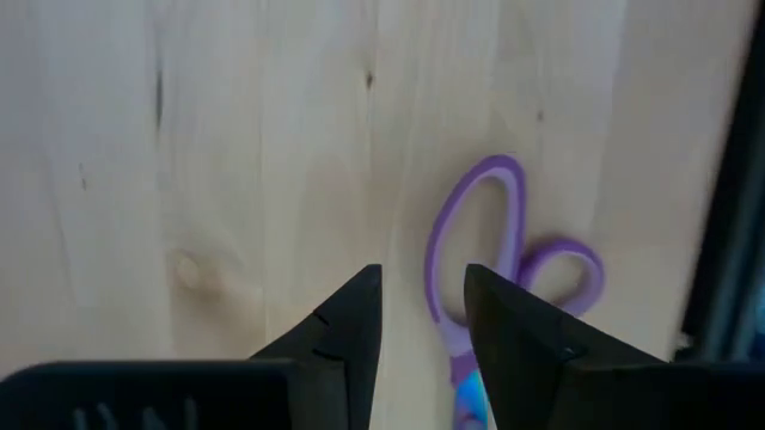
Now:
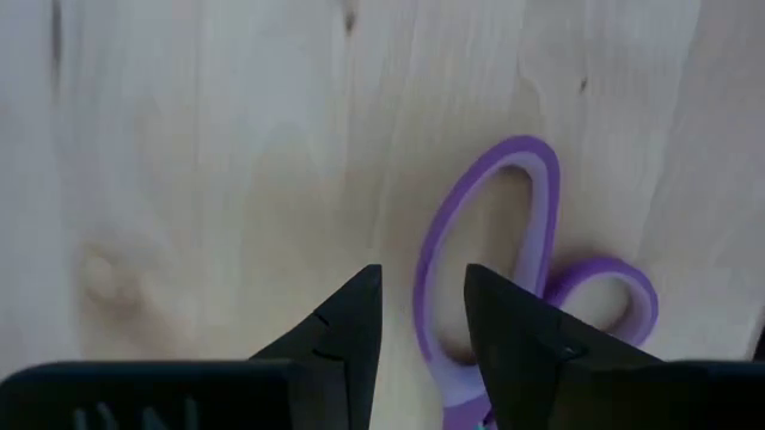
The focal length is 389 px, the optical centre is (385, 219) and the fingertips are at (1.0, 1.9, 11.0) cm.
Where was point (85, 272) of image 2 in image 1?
[177, 269]
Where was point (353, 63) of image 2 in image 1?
[372, 111]
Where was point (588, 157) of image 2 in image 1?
[546, 167]
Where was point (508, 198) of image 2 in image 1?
[490, 200]
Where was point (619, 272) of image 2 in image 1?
[574, 252]
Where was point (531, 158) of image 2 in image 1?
[504, 171]
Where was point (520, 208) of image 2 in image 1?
[499, 207]
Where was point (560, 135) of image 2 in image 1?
[525, 152]
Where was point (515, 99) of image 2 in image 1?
[491, 129]
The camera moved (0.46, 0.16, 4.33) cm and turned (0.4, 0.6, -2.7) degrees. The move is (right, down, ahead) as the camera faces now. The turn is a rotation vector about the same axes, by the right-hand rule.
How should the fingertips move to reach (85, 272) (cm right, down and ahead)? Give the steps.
Match in image 1: (177, 269)
Lens distortion: small
Corrected for the turn = (177, 269) rotated by (-0.4, -0.6, 2.7) degrees = (169, 262)
Disparity in x = 169 - 85 = 84 px
Pixels from centre = 169 - 385 = -216 px
Depth = (focal length * move right - pixels from centre * move ahead) / disparity = (389 * 0.46 - (-216) * 4.33) / 84 = (178.94 - (-935.28)) / 84 = 1114.22 / 84 = 13.3 cm
Right of the camera = (x - centre x) * depth / focal length = (85 - 385) * 13.3 / 389 = -10.3 cm
Down from the camera = (y - centre y) * depth / focal length = (272 - 219) * 13.3 / 389 = 1.8 cm
Offset = (right, down, depth) - fingertips = (-10.3, 1.8, 13.3) - (1.0, 1.9, 11.0) = (-11.3, -0.1, 2.3) cm
Would the fingertips close on that exact spot? no
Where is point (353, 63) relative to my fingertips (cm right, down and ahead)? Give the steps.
Match in image 1: (372, 111)
Lens distortion: small
Corrected for the turn = (372, 111) rotated by (-0.4, -0.6, 2.7) degrees = (373, 113)
Disparity in y = 113 - 63 = 50 px
Pixels from centre = 113 - 219 = -106 px
Depth = (focal length * move down - pixels from centre * move ahead) / disparity = (389 * 0.16 - (-106) * 4.33) / 50 = (62.24 - (-458.98)) / 50 = 521.22 / 50 = 10.4 cm
Right of the camera = (x - centre x) * depth / focal length = (353 - 385) * 10.4 / 389 = -0.9 cm
Down from the camera = (y - centre y) * depth / focal length = (63 - 219) * 10.4 / 389 = -4.2 cm
Offset = (right, down, depth) - fingertips = (-0.9, -4.2, 10.4) - (1.0, 1.9, 11.0) = (-1.9, -6.1, -0.6) cm
Would the fingertips close on that exact spot? no
